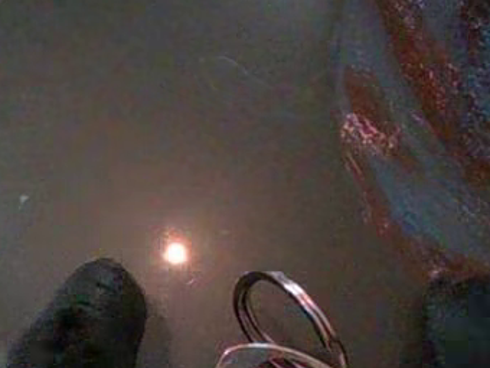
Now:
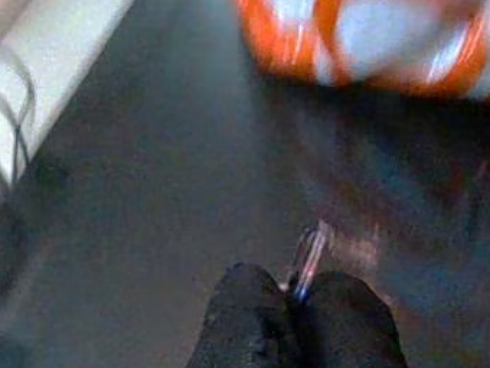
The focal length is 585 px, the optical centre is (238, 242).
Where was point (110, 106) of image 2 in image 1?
out of view
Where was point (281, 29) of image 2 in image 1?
out of view
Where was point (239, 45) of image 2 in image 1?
out of view
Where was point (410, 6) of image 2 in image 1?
out of view
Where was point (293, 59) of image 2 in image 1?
out of view
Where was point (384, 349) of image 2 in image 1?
on the gripper
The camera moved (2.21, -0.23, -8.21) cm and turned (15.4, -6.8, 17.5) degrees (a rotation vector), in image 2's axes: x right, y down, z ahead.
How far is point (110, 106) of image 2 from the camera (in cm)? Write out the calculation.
Same point in image 1: out of view, so can't triangulate
Depth: about 33.3 cm
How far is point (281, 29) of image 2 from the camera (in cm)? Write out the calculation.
Same point in image 1: out of view, so can't triangulate
Depth: about 22.4 cm
